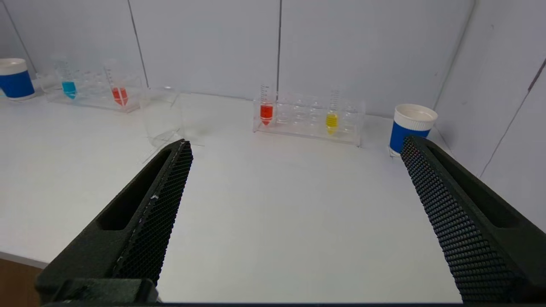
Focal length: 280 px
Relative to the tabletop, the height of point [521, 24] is 25 cm.
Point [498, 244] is 25 cm above the tabletop.
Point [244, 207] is 0 cm above the tabletop.
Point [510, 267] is 25 cm above the tabletop.
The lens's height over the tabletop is 31 cm.
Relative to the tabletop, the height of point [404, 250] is 0 cm.
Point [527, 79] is 19 cm above the tabletop.
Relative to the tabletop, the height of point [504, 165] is 8 cm.
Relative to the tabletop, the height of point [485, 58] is 19 cm.
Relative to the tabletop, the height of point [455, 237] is 24 cm.
